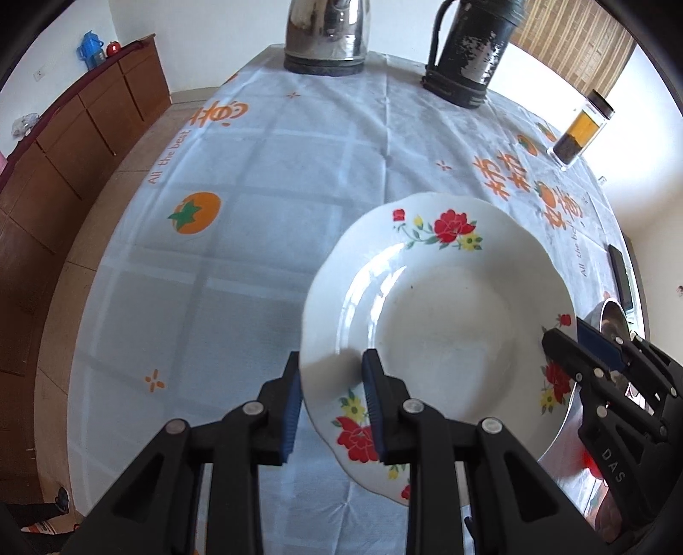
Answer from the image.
A straight line from the plate @ <448, 316> to the checked cloth @ <277, 170> would be 222 millimeters long.
A straight line from pixel <138, 225> to pixel <255, 236> would be 144 millimeters long.
A straight line from pixel <174, 416> to pixel <337, 155> would be 308 millimeters long.
A straight line from pixel <550, 384> to pixel <232, 94> would be 529 millimeters long.
In this photo, of the checked cloth @ <277, 170> and the plate @ <448, 316>, the more distant one is the checked cloth.
In this image, the depth of pixel <174, 416> is roughly 165 millimeters.
Pixel <232, 94> lies at roughly 313 millimeters from the camera.
Pixel <316, 288> lies at roughly 116 millimeters from the camera.
